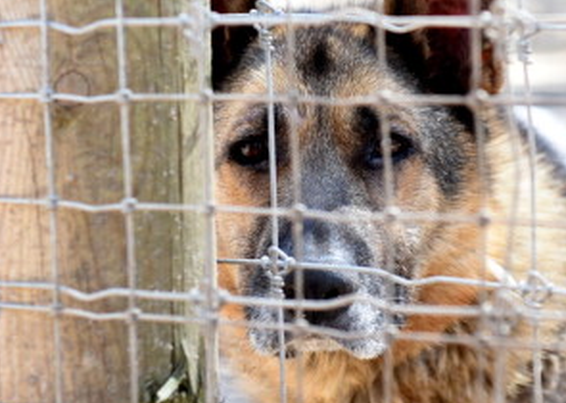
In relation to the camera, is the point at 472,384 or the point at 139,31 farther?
the point at 472,384

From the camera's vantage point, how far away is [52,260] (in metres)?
2.41

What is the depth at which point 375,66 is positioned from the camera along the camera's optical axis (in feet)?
11.5

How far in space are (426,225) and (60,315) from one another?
48.3 inches

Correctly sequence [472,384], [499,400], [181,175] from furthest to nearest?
[472,384] → [181,175] → [499,400]

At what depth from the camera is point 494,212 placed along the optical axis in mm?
3435

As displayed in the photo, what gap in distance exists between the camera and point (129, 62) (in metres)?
2.37

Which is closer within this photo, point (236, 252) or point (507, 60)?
point (507, 60)

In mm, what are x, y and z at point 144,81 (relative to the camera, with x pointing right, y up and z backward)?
(-273, 237, -2393)

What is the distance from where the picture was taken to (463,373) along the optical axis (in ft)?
10.6

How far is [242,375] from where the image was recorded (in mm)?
3681

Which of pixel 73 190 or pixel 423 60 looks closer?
pixel 73 190

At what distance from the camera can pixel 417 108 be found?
3432 mm

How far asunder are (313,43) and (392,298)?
869 millimetres

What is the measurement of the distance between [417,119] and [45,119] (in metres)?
1.33

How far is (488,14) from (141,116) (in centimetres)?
75

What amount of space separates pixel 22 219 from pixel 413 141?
131 centimetres

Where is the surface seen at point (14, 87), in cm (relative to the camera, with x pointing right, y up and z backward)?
(-53, 23, -241)

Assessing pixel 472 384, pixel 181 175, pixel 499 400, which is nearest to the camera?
pixel 499 400

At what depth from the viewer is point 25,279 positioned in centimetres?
244

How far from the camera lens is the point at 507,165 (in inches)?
144

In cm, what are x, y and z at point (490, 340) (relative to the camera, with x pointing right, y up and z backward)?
(34, -23, -202)

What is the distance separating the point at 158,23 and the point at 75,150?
33 cm
